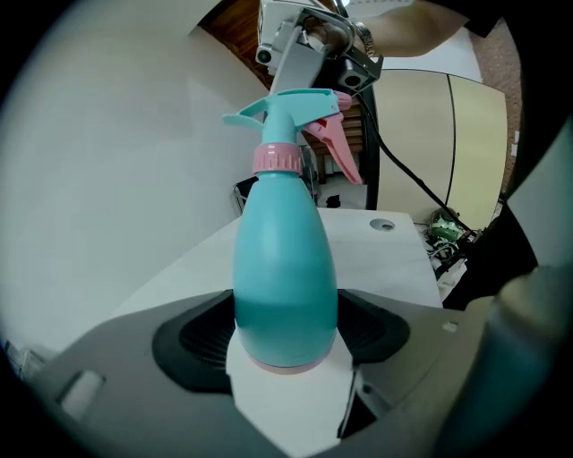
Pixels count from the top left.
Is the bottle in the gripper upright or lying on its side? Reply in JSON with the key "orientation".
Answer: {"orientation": "upright"}
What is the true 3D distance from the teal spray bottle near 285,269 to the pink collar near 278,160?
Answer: 52 millimetres
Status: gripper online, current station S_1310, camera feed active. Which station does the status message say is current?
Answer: The current station is S_1310.
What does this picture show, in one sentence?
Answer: It shows a fisheye view of a gripper holding a teal and pink spray bottle over a white table in a room.
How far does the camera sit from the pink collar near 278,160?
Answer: 63 millimetres
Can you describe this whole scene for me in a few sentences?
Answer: A teal spray bottle with pink parts is held between the black-padded jaws of a gripper, above a white table. Behind it are a white wall, cream-coloured panels and a dark cable, with some clutter at the right. Part of a person's arm and some camera-like equipment can be seen at the top.
